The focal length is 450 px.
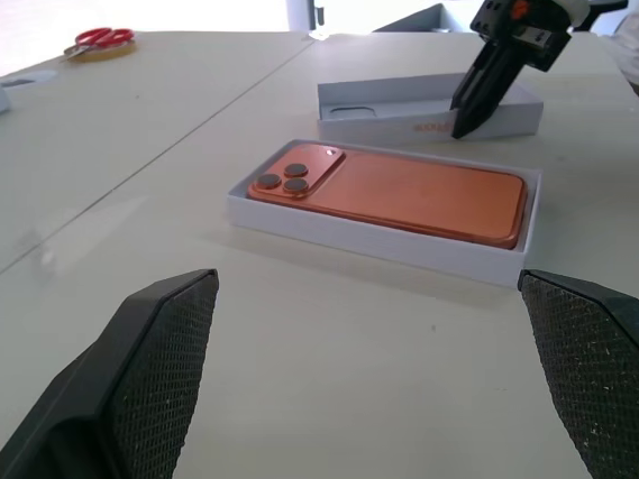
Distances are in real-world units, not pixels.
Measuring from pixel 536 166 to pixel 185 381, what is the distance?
302 millimetres

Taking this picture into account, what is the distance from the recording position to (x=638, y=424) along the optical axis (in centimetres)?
6.3

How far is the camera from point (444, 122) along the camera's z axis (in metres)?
0.35

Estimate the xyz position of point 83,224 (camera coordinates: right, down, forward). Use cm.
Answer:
(-15.6, -1.0, 29.5)

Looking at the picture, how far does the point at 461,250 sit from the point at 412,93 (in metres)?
0.25

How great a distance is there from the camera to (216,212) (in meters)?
0.29

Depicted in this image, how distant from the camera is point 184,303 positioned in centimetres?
8.4

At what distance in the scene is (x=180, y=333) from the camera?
80 mm

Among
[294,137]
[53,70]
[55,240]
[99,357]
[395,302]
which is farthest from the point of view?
[53,70]

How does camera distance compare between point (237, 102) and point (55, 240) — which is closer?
point (55, 240)

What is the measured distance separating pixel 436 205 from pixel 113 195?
228mm

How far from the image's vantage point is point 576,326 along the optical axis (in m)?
0.08

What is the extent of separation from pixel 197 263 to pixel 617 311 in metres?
0.21

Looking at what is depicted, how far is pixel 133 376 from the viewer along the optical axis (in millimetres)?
62

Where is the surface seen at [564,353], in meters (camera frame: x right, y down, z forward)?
(0.047, 0.022, 0.084)

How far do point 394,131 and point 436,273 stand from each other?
16.4cm

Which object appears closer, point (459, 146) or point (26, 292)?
point (26, 292)

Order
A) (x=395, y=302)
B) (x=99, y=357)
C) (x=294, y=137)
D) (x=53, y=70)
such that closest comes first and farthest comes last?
(x=99, y=357) < (x=395, y=302) < (x=294, y=137) < (x=53, y=70)

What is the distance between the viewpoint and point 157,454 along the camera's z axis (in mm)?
69

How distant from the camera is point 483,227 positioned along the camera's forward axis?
0.728 feet

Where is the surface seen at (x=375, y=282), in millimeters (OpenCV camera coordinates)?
(29, 22, 227)

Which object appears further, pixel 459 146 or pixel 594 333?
pixel 459 146

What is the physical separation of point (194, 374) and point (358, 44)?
0.63 m
